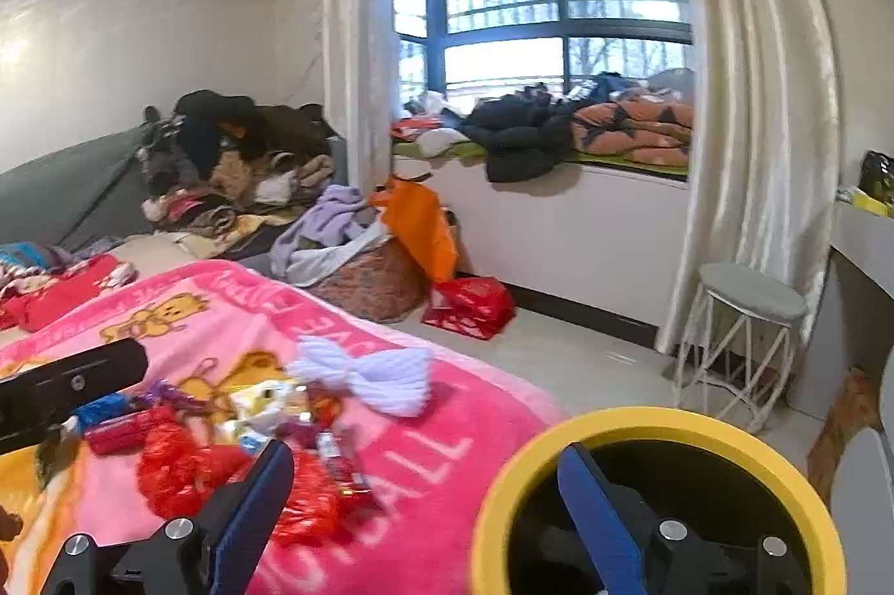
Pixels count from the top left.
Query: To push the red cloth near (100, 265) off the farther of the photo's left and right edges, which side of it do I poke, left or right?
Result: Left.
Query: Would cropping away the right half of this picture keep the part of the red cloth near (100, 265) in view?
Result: Yes.
